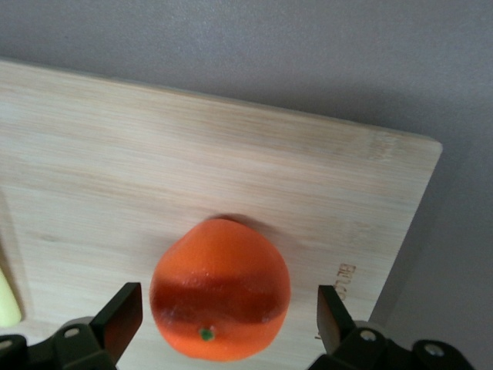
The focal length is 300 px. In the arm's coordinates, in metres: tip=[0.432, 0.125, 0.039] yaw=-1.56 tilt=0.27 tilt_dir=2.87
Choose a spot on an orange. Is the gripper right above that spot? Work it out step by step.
Orange: at (221, 290)
Going straight down, the gripper lands at: (230, 301)
Offset right in the image ≈ -0.001 m
Offset up in the image ≈ 0.023 m
Image right, in the arm's axes = (cos(yaw), sin(yaw)) = (cos(-1.56), sin(-1.56)) = (0.011, -1.000)
Image up, in the arm's axes = (-sin(yaw), cos(yaw)) = (1.000, 0.011)
Move = offset right * image right + offset up * image up = -0.001 * (0.011, -1.000) + 0.023 * (1.000, 0.011) = (0.023, 0.001) m
New position = tip + move = (0.432, 0.125) + (0.023, 0.001) = (0.455, 0.126) m
Length of the move = sqrt(0.023^2 + 0.001^2) = 0.023 m
Lined up (within 0.02 m)? 0.023 >= 0.02, so no
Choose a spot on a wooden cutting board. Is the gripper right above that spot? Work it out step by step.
Wooden cutting board: at (113, 166)
Going straight down, the gripper lands at: (230, 301)
Offset right in the image ≈ -0.070 m
Offset up in the image ≈ 0.069 m
Image right, in the arm's axes = (cos(yaw), sin(yaw)) = (cos(-1.56), sin(-1.56)) = (0.011, -1.000)
Image up, in the arm's axes = (-sin(yaw), cos(yaw)) = (1.000, 0.011)
Move = offset right * image right + offset up * image up = -0.070 * (0.011, -1.000) + 0.069 * (1.000, 0.011) = (0.068, 0.071) m
New position = tip + move = (0.432, 0.125) + (0.068, 0.071) = (0.500, 0.196) m
Length of the move = sqrt(0.068^2 + 0.071^2) = 0.098 m
Lined up (within 0.02 m)? 0.098 >= 0.02, so no
